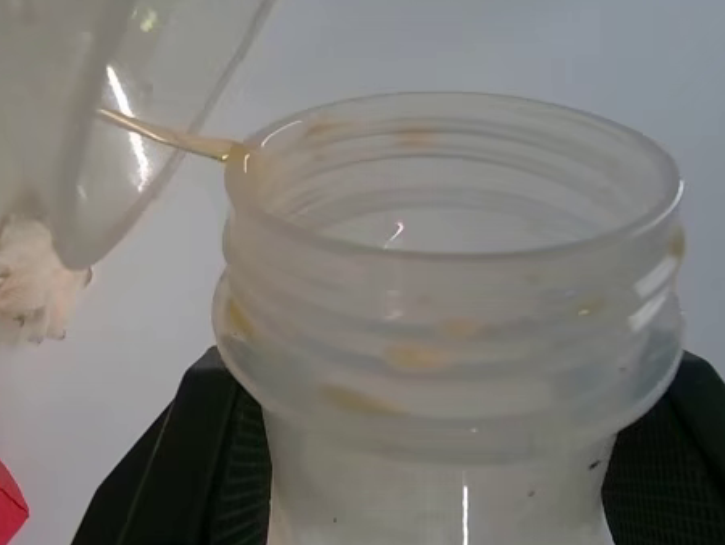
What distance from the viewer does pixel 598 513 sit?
0.088 meters

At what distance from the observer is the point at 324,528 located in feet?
0.278

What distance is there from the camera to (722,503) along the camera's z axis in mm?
64

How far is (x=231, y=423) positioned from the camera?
6.8 centimetres

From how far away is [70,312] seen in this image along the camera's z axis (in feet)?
1.807

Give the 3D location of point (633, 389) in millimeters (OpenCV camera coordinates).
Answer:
(32, 14, 75)

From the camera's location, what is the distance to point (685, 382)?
0.241ft

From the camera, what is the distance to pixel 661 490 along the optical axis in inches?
2.85

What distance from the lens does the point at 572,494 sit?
81 mm

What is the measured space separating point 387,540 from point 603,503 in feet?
0.096

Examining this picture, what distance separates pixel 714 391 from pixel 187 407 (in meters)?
0.059

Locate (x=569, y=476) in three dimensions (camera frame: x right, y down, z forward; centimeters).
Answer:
(2.6, 2.5, 7.8)

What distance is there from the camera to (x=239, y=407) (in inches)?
2.78

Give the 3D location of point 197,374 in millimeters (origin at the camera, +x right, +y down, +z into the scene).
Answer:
(-19, 12, 74)

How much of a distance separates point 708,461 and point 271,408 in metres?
0.047
